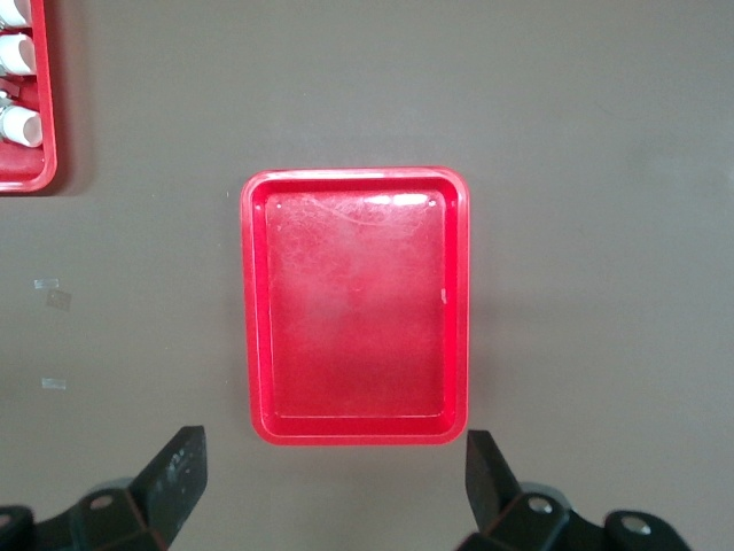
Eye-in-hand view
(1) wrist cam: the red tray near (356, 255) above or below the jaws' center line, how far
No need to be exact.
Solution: 4 centimetres up.
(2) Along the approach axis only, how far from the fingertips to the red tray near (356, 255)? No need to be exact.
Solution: 39 centimetres.
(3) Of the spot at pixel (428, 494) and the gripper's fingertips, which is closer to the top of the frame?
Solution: The gripper's fingertips.
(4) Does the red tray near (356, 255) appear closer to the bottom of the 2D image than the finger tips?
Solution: No.
